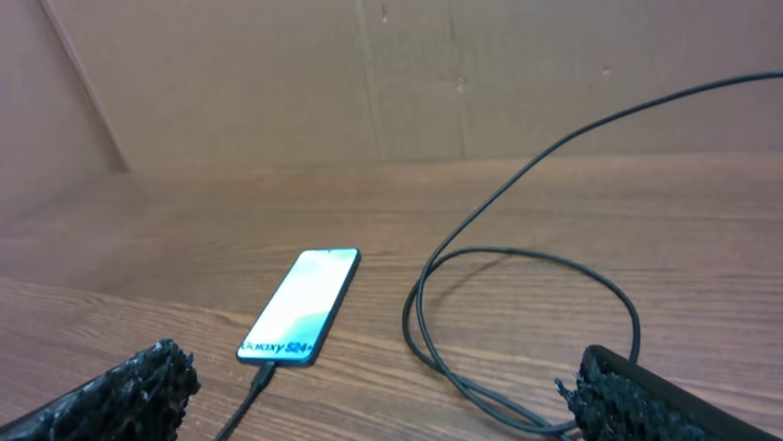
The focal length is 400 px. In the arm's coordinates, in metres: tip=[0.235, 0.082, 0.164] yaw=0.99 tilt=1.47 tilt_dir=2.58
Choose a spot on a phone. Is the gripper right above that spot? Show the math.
Phone: at (286, 336)
Where the gripper would land: below the picture
Offset right in the picture ≈ -0.124 m
Offset up in the picture ≈ 0.187 m
Picture right, in the arm's axes = (cos(yaw), sin(yaw)) = (cos(0.99), sin(0.99)) = (0.549, 0.836)
Picture up, in the arm's axes = (-sin(yaw), cos(yaw)) = (-0.836, 0.549)
Move = offset right × picture right + offset up × picture up = -0.124 × (0.549, 0.836) + 0.187 × (-0.836, 0.549) = (-0.224, -0.001) m
Goal = tip + move = (0.235, 0.082) + (-0.224, -0.001) = (0.011, 0.081) m
Length of the move = √((-0.224)² + (-0.001)²) = 0.224 m
Lined up (within 0.02 m)? 0.224 ≥ 0.02, so no
